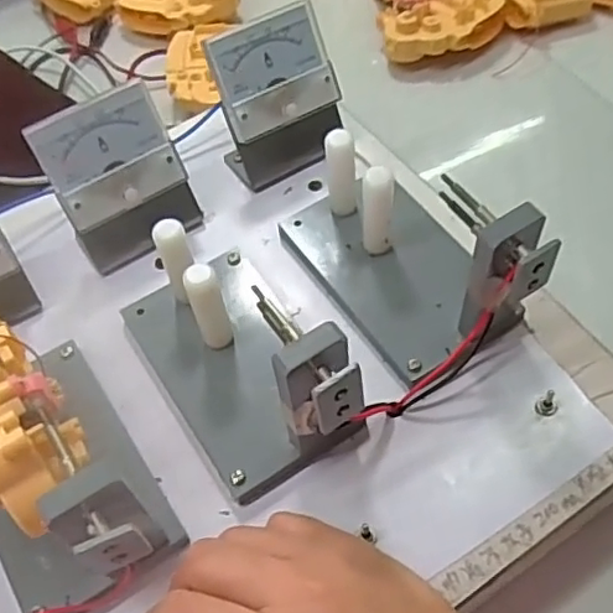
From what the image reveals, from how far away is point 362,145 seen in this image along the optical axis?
1.391 ft

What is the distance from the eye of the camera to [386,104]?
549mm

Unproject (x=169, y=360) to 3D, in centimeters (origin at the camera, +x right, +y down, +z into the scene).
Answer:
(-6.6, 2.6, 34.3)

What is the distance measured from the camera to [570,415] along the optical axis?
0.32 meters

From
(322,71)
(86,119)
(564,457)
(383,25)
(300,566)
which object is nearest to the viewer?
(300,566)

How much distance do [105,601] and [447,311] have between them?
0.651ft

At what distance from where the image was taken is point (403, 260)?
14.37 inches

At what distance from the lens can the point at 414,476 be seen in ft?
1.02

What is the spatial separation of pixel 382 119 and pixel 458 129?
57mm

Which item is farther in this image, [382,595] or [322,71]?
[322,71]

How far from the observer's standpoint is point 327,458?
12.58 inches

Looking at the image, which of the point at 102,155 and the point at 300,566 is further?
the point at 102,155

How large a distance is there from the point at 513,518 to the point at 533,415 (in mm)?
49

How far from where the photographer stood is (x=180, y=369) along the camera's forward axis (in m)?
0.34

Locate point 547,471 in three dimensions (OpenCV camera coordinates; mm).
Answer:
(105, 71, 307)

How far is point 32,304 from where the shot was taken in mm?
368

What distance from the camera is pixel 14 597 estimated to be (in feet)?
0.94

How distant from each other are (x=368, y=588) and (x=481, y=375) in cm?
12.3

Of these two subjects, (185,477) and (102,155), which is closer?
(185,477)

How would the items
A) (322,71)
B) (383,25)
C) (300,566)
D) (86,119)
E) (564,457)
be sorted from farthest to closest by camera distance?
(383,25) → (322,71) → (86,119) → (564,457) → (300,566)

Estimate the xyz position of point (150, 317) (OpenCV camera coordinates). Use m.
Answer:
(-0.078, 0.006, 0.357)

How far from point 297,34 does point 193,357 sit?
7.19 inches

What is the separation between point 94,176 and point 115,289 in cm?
6.1
